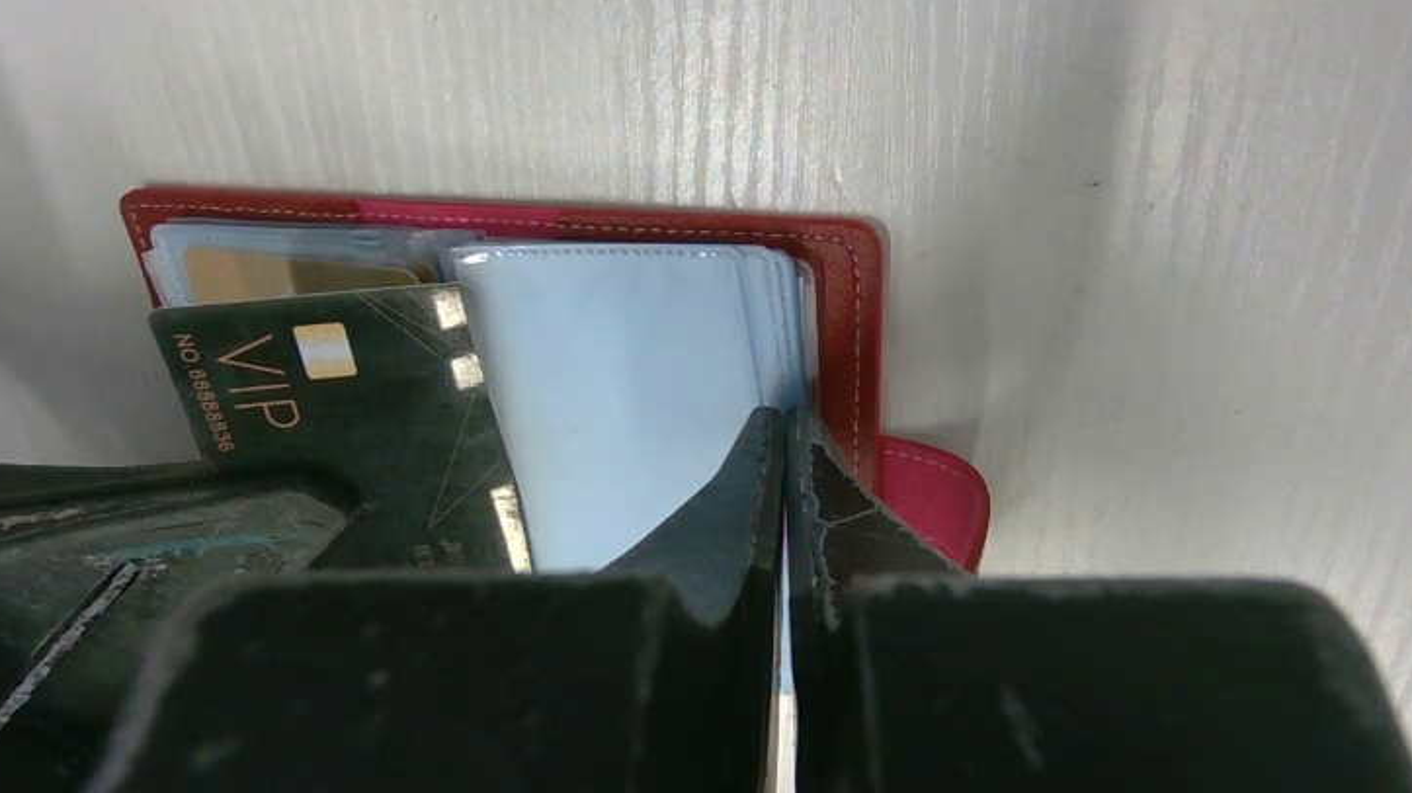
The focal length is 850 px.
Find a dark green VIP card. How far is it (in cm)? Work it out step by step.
Pixel: (329, 381)
Opposite edges: (202, 453), (496, 424)
Span in the image = √((496 - 202)² + (453 - 424)²) = 295 px
Real span ≈ 5.5 cm
Distance from the camera = focal length · real span / span in the image = 850 · 5.5 / 295 = 15.8 cm
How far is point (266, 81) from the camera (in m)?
0.156
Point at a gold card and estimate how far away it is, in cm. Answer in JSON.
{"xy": [235, 276], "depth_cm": 16.4}
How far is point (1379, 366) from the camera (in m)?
0.129
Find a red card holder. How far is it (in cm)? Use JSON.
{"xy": [926, 481], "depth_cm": 15.4}
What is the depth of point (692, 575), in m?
0.077
